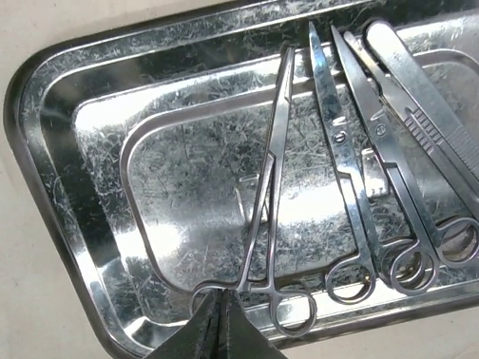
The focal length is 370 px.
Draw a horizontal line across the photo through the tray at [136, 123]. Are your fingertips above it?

no

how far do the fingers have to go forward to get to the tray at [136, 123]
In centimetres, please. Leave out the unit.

6.3

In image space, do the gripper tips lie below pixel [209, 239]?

yes

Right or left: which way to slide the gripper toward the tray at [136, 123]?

left

